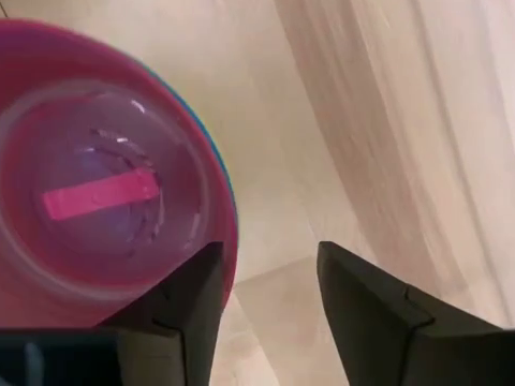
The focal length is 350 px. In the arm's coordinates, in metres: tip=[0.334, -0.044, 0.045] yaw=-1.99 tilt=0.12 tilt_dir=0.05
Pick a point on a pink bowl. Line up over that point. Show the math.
Pink bowl: pixel (20, 257)
Where the gripper would land: (273, 205)
Offset right in the picture ≈ -0.106 m
Offset up in the picture ≈ -0.018 m
Picture right, in the arm's axes = (cos(yaw), sin(yaw)) = (cos(-1.99), sin(-1.99)) = (-0.407, -0.913)
Picture up, in the arm's axes = (-sin(yaw), cos(yaw)) = (0.913, -0.407)
Move = offset right × picture right + offset up × picture up = -0.106 × (-0.407, -0.913) + (-0.018) × (0.913, -0.407) = (0.027, 0.104) m
New position = tip + move = (0.334, -0.044) + (0.027, 0.104) = (0.361, 0.060) m
Length of the move = √(0.027² + 0.104²) = 0.107 m
Lined up before moving (within 0.02 m)? 0.107 ≥ 0.02, so no
